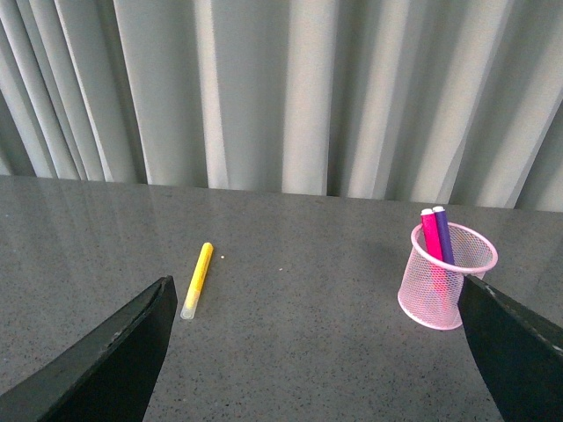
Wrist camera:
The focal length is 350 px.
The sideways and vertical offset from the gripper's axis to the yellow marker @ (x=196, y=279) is 11.7 cm left and 22.4 cm down.
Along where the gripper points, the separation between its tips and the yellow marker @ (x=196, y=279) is 27.1 cm.
